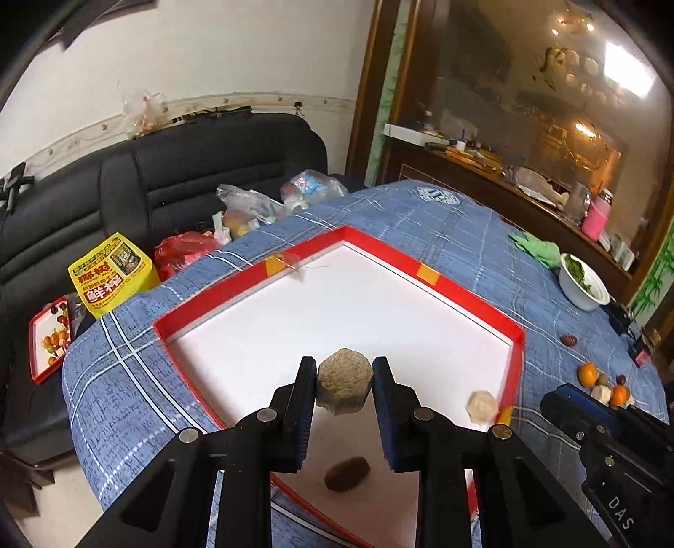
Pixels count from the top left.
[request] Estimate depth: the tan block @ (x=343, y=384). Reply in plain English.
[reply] In camera coordinates, the tan block @ (x=343, y=384) has a depth of 10.8 cm.
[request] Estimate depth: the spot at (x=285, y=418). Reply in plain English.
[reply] In camera coordinates, the spot at (x=285, y=418) has a depth of 8.0 cm.
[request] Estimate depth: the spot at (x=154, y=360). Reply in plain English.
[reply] In camera coordinates, the spot at (x=154, y=360) has a depth of 16.9 cm.
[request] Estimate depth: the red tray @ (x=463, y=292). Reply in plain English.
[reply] In camera coordinates, the red tray @ (x=463, y=292) has a depth of 27.2 cm.
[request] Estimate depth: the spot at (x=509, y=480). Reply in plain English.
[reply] In camera coordinates, the spot at (x=509, y=480) has a depth of 4.5 cm.
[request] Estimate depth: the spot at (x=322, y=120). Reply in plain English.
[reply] In camera coordinates, the spot at (x=322, y=120) has a depth of 124.3 cm.
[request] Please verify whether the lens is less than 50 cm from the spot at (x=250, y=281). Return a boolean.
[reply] true
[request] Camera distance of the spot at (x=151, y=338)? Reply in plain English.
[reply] In camera coordinates, the spot at (x=151, y=338) has a depth of 18.1 cm.
